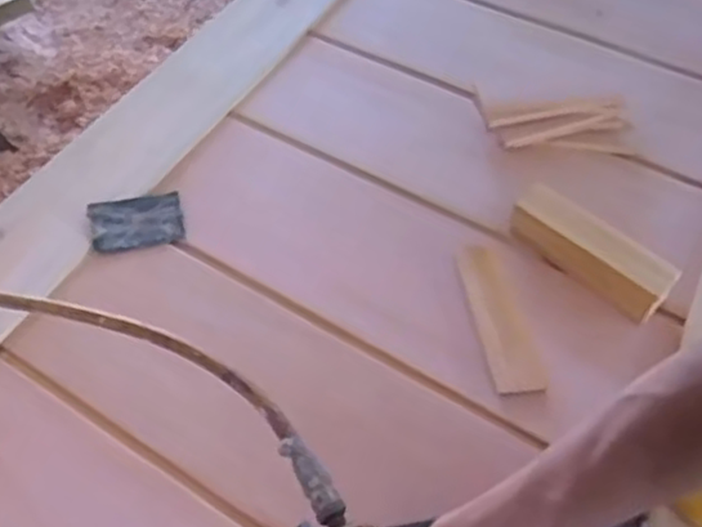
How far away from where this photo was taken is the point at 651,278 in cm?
89.6

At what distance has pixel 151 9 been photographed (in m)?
2.517

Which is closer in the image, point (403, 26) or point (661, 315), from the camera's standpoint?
point (661, 315)

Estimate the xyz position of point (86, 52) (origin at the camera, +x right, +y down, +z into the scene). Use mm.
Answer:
(-843, -670, 2329)

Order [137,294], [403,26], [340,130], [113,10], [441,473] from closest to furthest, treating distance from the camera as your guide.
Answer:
[441,473] < [137,294] < [340,130] < [403,26] < [113,10]

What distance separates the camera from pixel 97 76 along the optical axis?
2229 mm

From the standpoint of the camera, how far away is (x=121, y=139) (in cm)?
99.4

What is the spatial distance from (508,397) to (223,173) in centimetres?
42.2

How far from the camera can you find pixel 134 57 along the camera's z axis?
2.350 meters

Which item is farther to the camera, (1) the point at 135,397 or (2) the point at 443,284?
(2) the point at 443,284

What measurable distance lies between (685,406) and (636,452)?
3.9 cm

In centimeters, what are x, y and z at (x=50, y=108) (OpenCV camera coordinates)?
(-87.8, -44.8, 214.7)

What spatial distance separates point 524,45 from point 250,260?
576 mm

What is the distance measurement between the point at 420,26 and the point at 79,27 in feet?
5.339

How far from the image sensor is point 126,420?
802 mm

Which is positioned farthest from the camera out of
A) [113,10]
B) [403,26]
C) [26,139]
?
[113,10]

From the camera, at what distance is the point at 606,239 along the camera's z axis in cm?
92.1

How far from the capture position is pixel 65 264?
3.117 feet

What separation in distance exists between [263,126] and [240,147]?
0.070 meters

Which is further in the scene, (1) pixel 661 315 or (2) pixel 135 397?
(1) pixel 661 315

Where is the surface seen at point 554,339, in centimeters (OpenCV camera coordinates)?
(21.5, 7.6, 89.0)

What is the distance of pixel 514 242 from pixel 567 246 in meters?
0.060

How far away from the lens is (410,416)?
32.53 inches
